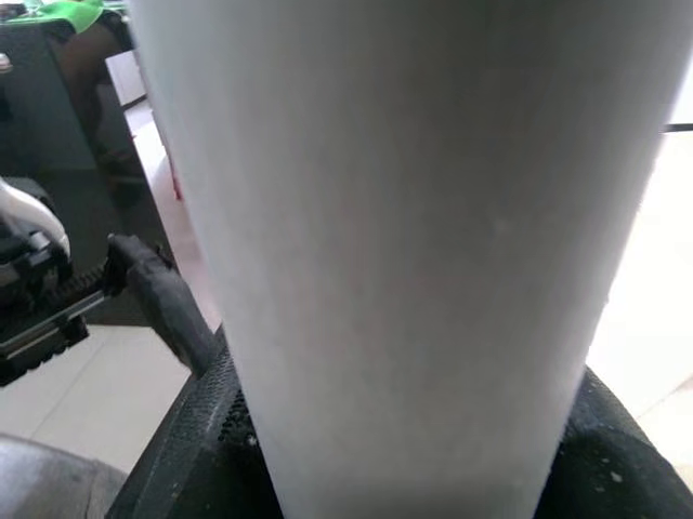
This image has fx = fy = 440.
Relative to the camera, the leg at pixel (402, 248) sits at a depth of 4.3cm.
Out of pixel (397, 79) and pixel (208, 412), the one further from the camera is pixel (208, 412).
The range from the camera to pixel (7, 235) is 15.7cm.
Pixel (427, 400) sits 5.2cm from the camera.
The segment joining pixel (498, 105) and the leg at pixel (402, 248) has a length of 1.5cm.
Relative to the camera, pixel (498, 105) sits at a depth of 3.7cm.
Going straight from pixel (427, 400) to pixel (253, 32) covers 4.2cm.
